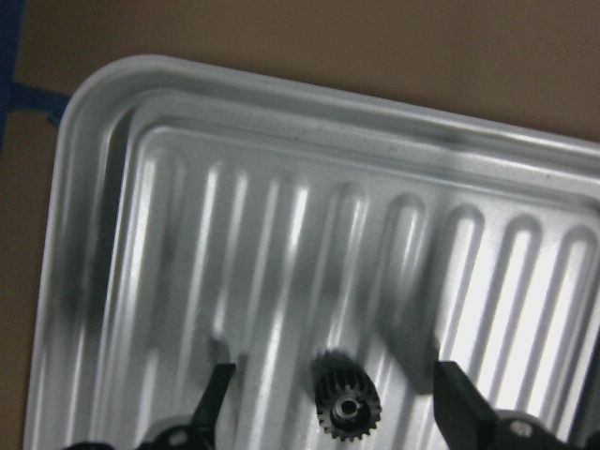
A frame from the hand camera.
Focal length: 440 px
Input: The tray located at column 525, row 281: nearer than 35 mm to the end effector's fingertips? (Y/N)
Output: N
